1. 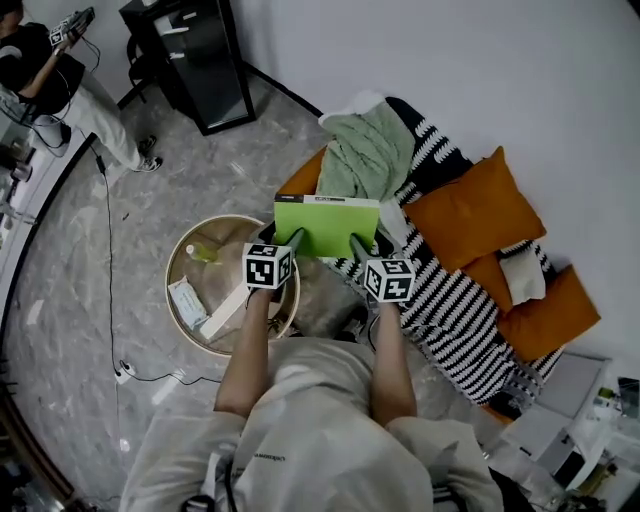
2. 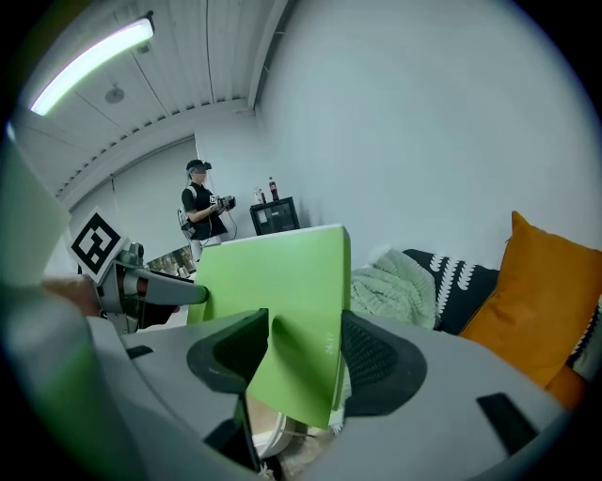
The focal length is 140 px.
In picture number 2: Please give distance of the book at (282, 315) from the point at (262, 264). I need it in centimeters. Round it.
4 cm
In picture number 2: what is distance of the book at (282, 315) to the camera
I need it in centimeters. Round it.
10 cm
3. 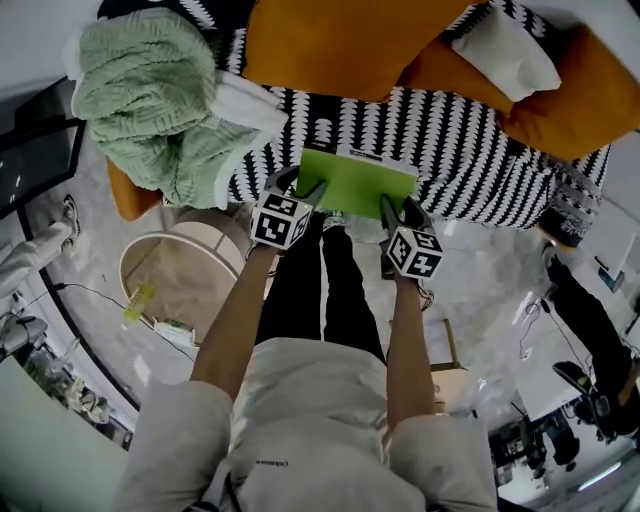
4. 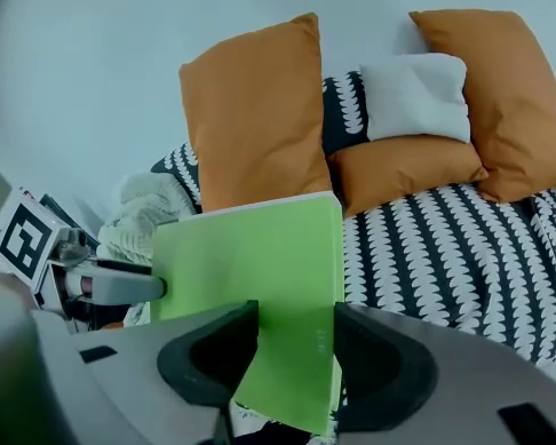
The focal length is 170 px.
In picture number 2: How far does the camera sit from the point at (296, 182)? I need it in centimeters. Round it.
155 cm
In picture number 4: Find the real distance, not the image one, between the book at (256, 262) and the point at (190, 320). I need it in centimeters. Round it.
6 cm
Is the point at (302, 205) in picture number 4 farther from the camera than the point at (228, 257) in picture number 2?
nope
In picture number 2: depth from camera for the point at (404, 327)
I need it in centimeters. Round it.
6 cm
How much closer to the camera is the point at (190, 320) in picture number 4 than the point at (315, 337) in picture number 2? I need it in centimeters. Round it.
2 cm
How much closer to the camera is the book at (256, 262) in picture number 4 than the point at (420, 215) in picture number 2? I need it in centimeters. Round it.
40 cm
